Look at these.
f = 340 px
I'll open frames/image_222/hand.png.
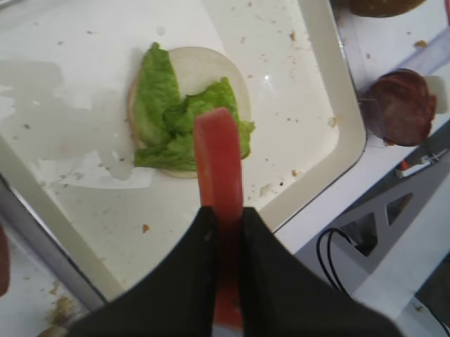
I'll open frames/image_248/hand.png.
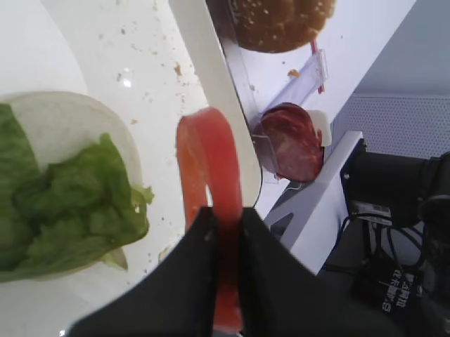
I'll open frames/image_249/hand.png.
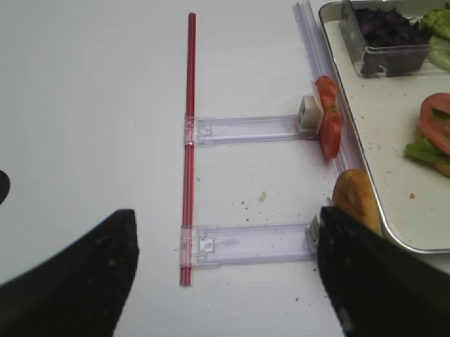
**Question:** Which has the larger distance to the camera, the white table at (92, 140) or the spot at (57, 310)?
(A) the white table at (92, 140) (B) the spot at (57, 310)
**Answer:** A

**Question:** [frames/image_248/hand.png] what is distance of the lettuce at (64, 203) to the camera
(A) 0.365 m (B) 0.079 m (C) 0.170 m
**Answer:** C

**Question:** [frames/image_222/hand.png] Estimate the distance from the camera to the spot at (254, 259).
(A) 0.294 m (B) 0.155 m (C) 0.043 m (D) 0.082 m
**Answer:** D

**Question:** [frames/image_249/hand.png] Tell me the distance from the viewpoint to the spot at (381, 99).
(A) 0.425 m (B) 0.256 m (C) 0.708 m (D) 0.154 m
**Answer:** A

